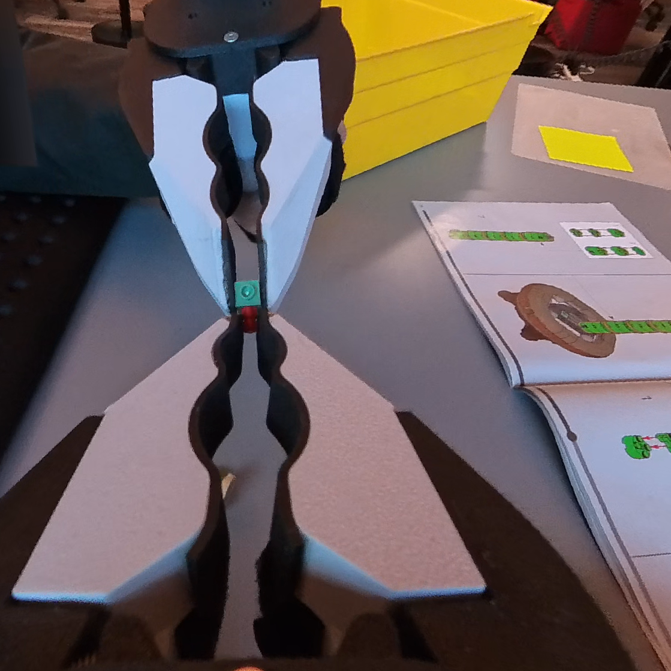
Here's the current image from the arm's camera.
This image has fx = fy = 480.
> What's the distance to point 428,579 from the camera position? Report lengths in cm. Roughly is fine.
7 centimeters
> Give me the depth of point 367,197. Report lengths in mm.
414 millimeters
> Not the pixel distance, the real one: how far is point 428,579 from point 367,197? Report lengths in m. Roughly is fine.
0.38 meters
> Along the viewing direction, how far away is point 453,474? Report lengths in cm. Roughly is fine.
9 centimeters
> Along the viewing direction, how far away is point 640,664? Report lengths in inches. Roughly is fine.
8 inches
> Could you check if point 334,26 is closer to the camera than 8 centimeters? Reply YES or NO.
NO
